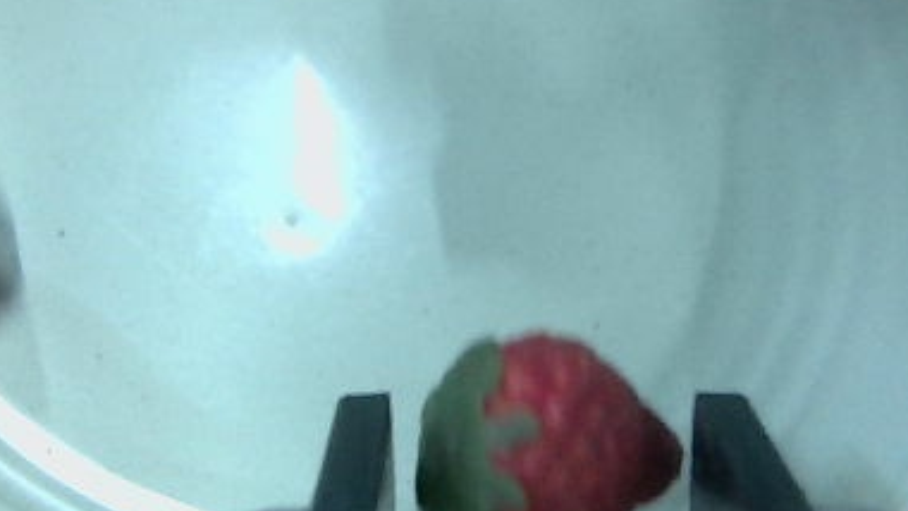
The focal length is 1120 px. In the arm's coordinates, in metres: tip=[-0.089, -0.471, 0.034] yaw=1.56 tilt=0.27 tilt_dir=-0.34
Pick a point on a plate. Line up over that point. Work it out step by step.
Plate: pixel (333, 3)
Spot straight below the gripper: (546, 460)
Error right in the picture: about -0.035 m
Error up in the picture: about 0.056 m
Picture right, in the arm's axes = (cos(yaw), sin(yaw)) = (cos(1.56), sin(1.56)) = (0.011, 1.000)
Picture up, in the arm's axes = (-sin(yaw), cos(yaw)) = (-1.000, 0.011)
Move = error right * picture right + error up * picture up = -0.035 * (0.011, 1.000) + 0.056 * (-1.000, 0.011) = (-0.056, -0.034) m
Target = tip + move = (-0.089, -0.471) + (-0.056, -0.034) = (-0.145, -0.505) m
Distance to move = sqrt((-0.056)^2 + (-0.034)^2) = 0.066 m
Already lined up (within 0.02 m)? 0.066 >= 0.02, so no
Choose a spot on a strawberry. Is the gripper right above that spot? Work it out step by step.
Strawberry: pixel (545, 450)
Spot straight below the gripper: (546, 460)
Error right in the picture: about 0.001 m
Error up in the picture: about 0.017 m
Picture right, in the arm's axes = (cos(yaw), sin(yaw)) = (cos(1.56), sin(1.56)) = (0.011, 1.000)
Picture up, in the arm's axes = (-sin(yaw), cos(yaw)) = (-1.000, 0.011)
Move = error right * picture right + error up * picture up = 0.001 * (0.011, 1.000) + 0.017 * (-1.000, 0.011) = (-0.017, 0.001) m
Target = tip + move = (-0.089, -0.471) + (-0.017, 0.001) = (-0.106, -0.470) m
Distance to move = sqrt((-0.017)^2 + 0.001^2) = 0.017 m
Lined up (within 0.02 m)? 0.017 < 0.02, so yes
